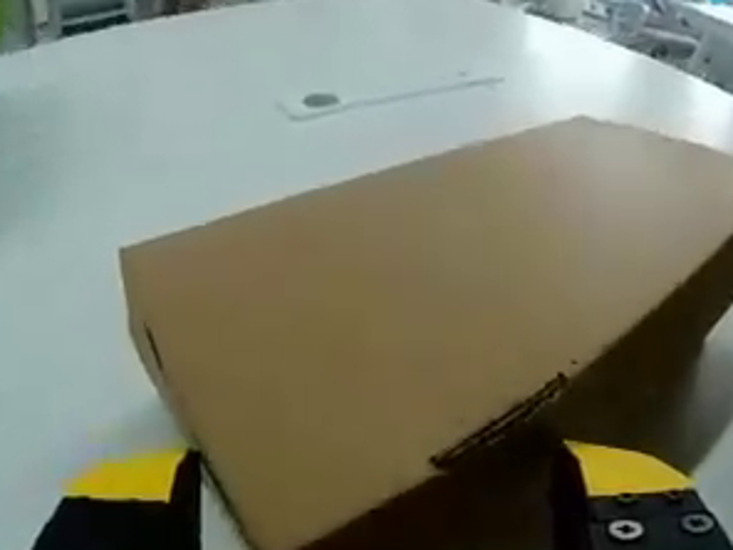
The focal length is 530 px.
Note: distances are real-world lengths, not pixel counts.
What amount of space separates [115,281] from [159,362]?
0.217m

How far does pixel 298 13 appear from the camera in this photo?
0.906m

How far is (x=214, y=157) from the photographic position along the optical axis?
0.449 meters

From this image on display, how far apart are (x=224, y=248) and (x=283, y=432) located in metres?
0.080

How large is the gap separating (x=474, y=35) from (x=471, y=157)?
720 mm

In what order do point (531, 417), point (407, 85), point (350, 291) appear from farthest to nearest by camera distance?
point (407, 85) → point (350, 291) → point (531, 417)

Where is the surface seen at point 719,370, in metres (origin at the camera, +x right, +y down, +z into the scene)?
(0.219, 0.066, 0.271)

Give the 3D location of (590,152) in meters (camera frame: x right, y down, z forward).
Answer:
(0.106, -0.056, 0.226)

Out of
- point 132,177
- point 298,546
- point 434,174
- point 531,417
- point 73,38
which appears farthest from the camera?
point 73,38

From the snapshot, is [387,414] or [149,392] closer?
[387,414]

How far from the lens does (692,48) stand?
2696mm

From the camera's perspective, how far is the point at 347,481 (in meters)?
0.098

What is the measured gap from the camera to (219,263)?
0.163 meters

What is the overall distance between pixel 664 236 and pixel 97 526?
18.5 centimetres

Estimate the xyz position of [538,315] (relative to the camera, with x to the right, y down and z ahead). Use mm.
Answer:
(46, 11, 134)

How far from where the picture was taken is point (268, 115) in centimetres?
52.2

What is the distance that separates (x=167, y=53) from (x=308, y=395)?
29.39 inches

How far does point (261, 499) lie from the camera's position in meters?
0.097

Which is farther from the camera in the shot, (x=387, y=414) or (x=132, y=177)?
(x=132, y=177)

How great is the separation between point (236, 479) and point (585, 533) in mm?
68

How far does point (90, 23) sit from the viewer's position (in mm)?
2458

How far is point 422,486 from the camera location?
0.317ft

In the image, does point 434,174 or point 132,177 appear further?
point 132,177
